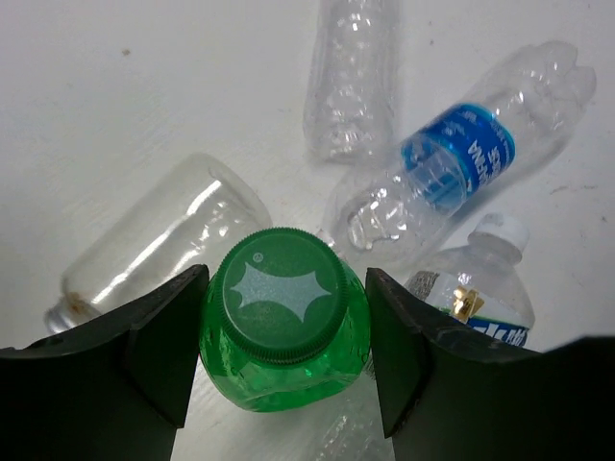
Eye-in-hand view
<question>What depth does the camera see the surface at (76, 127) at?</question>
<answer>Roughly 30.6cm</answer>
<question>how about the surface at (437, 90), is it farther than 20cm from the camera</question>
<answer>Yes</answer>
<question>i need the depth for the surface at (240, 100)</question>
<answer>Roughly 31.0cm</answer>
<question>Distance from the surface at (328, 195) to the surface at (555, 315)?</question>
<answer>Roughly 17.5cm</answer>
